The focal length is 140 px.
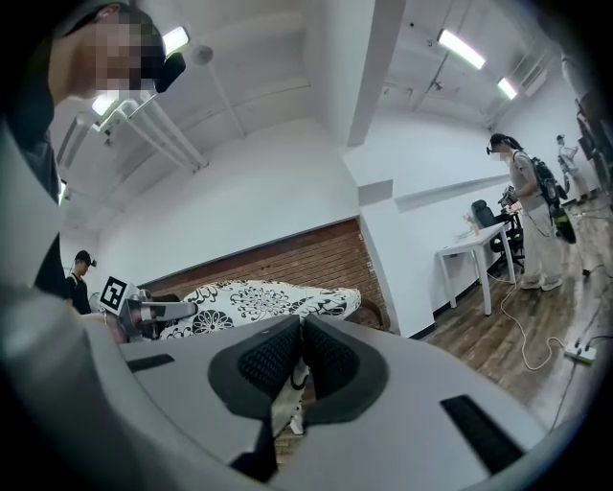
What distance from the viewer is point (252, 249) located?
50.39 inches

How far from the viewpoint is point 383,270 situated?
1.106 m

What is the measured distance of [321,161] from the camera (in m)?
1.270

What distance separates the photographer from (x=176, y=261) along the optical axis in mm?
1230

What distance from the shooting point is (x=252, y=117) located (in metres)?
1.339

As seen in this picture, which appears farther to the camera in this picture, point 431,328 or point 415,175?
point 415,175

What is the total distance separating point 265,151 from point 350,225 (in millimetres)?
1143

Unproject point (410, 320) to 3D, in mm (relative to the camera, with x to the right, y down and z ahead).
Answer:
(916, 662, 1027)

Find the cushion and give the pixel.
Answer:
(287,388)

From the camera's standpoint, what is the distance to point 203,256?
1.223m

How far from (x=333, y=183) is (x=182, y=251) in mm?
1647

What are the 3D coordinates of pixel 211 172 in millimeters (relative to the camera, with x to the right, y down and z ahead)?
(-1035, -800, 1332)

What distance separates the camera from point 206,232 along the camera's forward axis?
49.27 inches

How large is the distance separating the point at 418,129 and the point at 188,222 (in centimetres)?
299.4

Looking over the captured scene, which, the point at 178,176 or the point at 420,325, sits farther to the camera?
the point at 178,176

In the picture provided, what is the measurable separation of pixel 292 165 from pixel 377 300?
4.970 feet

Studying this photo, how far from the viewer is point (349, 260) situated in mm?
1289
